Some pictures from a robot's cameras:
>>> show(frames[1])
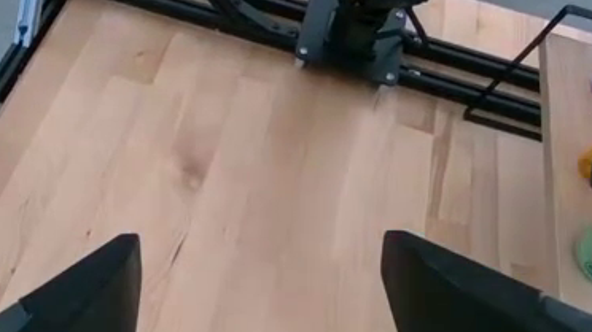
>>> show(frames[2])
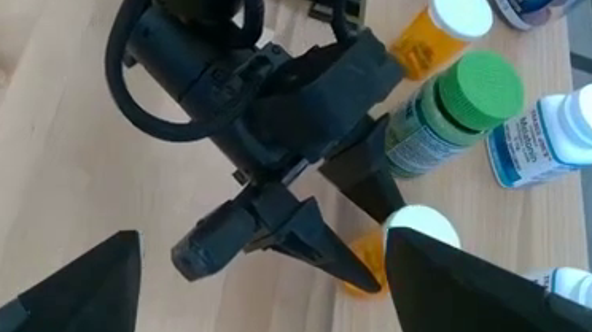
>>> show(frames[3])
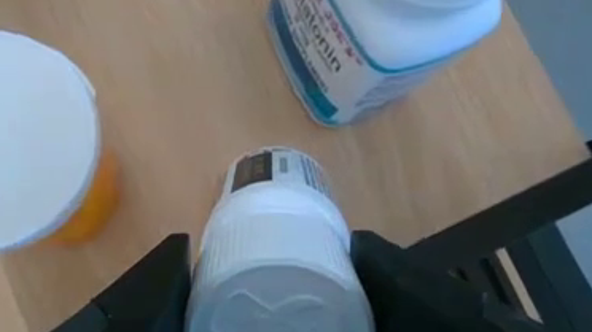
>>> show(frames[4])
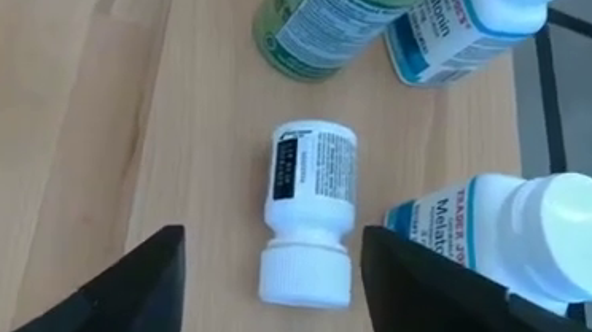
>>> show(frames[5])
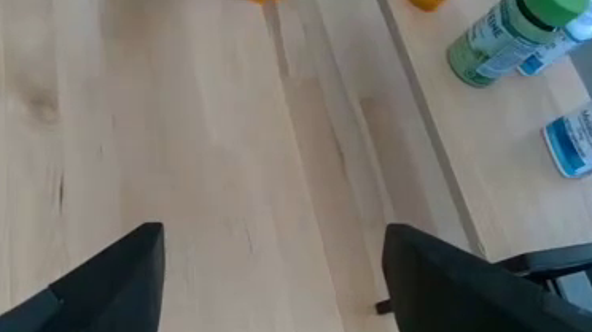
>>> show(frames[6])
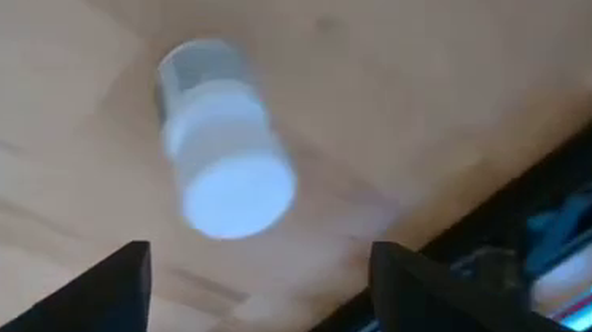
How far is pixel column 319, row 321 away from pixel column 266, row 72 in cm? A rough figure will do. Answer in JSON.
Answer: {"result_cm": 19}
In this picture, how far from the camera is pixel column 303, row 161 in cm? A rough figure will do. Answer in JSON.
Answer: {"result_cm": 23}
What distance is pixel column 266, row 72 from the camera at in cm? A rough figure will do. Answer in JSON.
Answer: {"result_cm": 19}
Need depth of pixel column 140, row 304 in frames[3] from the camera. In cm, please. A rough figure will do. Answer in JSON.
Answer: {"result_cm": 7}
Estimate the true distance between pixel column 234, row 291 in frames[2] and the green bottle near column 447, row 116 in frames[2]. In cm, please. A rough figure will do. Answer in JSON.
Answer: {"result_cm": 24}
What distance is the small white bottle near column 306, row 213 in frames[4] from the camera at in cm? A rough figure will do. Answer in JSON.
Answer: {"result_cm": 19}
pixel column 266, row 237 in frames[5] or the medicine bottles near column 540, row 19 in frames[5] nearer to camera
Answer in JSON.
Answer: {"result": "medicine bottles near column 540, row 19 in frames[5]"}
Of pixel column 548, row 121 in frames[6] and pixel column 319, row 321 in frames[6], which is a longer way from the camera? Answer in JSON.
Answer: {"result": "pixel column 319, row 321 in frames[6]"}
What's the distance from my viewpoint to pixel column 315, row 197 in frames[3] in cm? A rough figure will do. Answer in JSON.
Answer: {"result_cm": 10}
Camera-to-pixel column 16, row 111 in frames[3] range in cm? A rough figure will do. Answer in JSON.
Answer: {"result_cm": 9}
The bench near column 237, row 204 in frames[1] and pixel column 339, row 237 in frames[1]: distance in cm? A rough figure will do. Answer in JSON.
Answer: {"result_cm": 11}
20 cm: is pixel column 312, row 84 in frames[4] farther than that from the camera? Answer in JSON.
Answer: {"result": true}
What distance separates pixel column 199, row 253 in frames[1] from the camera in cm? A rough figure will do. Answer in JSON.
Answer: {"result_cm": 49}
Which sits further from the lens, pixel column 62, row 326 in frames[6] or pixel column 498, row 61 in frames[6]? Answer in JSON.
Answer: {"result": "pixel column 498, row 61 in frames[6]"}
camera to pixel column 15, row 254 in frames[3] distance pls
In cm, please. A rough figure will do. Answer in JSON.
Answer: {"result_cm": 27}
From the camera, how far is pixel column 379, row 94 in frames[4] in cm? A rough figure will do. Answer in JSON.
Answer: {"result_cm": 26}
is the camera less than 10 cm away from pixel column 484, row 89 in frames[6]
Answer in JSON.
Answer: {"result": false}
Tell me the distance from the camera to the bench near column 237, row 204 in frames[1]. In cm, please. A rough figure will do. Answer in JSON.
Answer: {"result_cm": 53}
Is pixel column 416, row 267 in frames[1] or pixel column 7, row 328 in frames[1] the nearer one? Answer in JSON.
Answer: {"result": "pixel column 7, row 328 in frames[1]"}
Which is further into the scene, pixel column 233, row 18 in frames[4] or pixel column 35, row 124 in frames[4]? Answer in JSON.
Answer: {"result": "pixel column 35, row 124 in frames[4]"}
